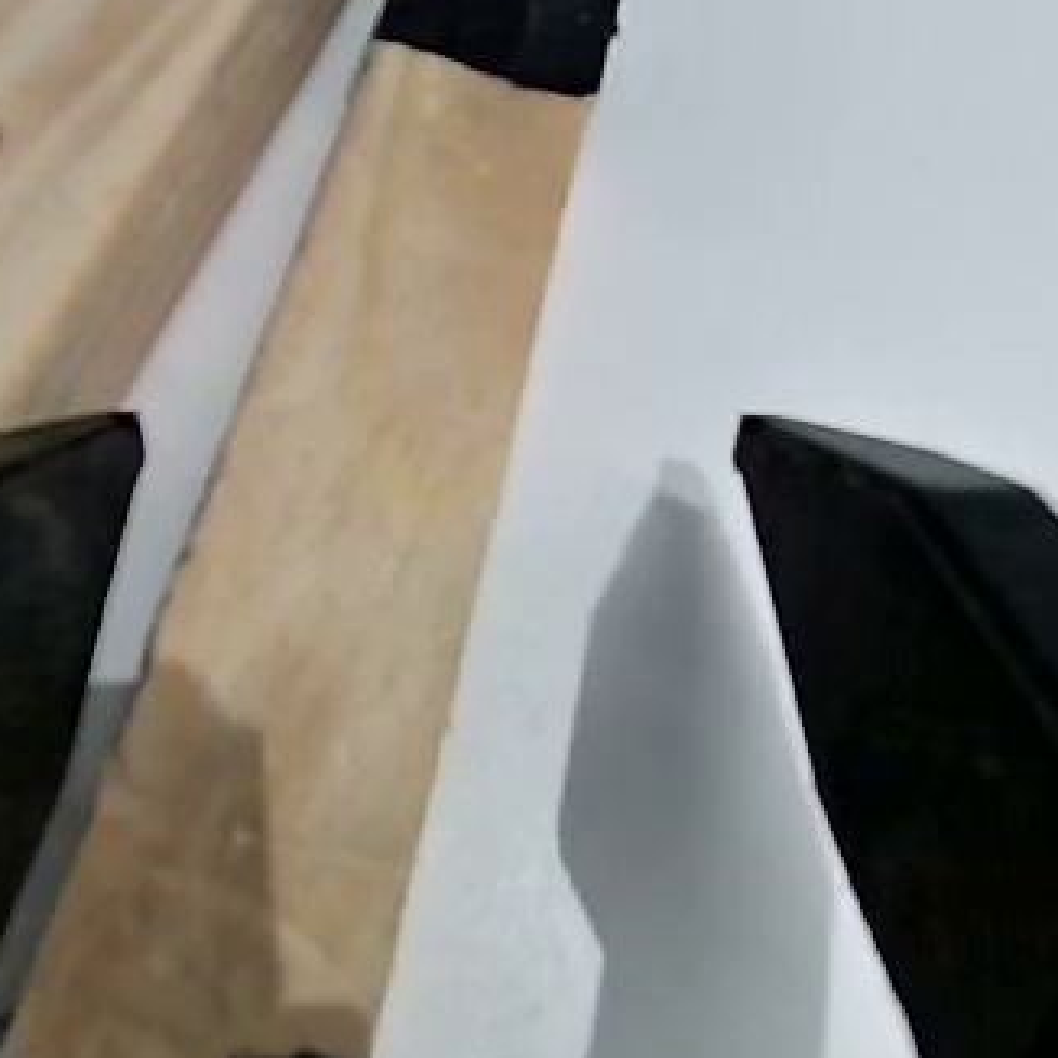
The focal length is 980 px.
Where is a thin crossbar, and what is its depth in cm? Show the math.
Pixel: (394, 494)
Endpoints: (204, 497), (482, 563)
Size in pixels = sqrt((482 - 204)**2 + (563 - 497)**2) = 286 px
Physical size ~ 2.6 cm
Distance from the camera = focal length * physical size / size in pixels = 980 * 2.6 / 286 = 8.9 cm
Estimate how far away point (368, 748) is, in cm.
8.3
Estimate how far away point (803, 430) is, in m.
0.091
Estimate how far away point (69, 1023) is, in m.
0.073
